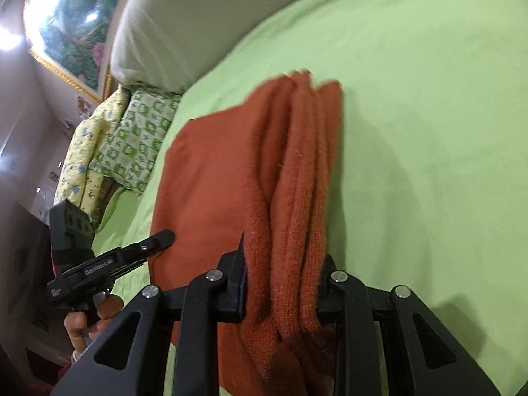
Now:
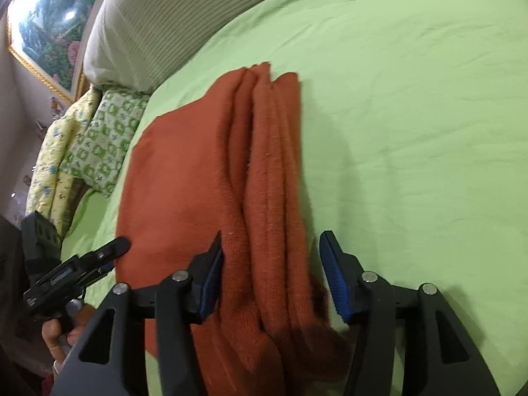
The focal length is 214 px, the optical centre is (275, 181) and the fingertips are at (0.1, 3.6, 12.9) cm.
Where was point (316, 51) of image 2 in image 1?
[356, 59]
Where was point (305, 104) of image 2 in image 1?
[348, 114]
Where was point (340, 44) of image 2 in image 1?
[380, 52]
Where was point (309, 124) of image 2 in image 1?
[351, 135]
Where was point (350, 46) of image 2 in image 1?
[390, 55]
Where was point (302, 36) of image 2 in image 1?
[339, 41]
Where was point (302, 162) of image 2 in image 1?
[340, 173]
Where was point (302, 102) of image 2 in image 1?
[345, 112]
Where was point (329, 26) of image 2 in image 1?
[366, 32]
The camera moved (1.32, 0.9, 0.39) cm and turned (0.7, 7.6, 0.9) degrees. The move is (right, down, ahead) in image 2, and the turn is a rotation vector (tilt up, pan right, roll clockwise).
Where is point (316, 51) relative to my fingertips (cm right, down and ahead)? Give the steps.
Match in image 1: (356, 59)
Lens distortion: too large to triangulate
Depth by eye ≈ 18.1 cm
Right of the camera ≈ 4.1 cm
Down from the camera ≈ -12.9 cm
Offset = (right, down, depth) - fingertips = (4.1, -12.9, 18.1) - (0.1, 3.6, 12.9) = (4.0, -16.5, 5.2) cm
If I closed now, would that point be between the fingertips? no
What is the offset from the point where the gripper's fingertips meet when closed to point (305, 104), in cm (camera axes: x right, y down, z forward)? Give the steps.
Match in image 1: (348, 114)
Lens distortion: small
Without the rotation = (348, 114) rotated by (-0.7, -7.6, -0.9) degrees = (316, 118)
Parallax in y = 118 - 104 = 14 px
Pixels from centre = 118 - 181 = -63 px
Depth = (focal length × move down - pixels from centre × move ahead) / parallax = (214 × 0.9 - (-63) × 0.39) / 14 = (192.6 - (-24.57)) / 14 = 217.17 / 14 = 15.5 cm
Right of the camera ≈ 2.4 cm
Down from the camera ≈ -5.9 cm
Offset = (right, down, depth) - fingertips = (2.4, -5.9, 15.5) - (0.1, 3.6, 12.9) = (2.3, -9.5, 2.6) cm
If I closed now, would that point be between the fingertips? no
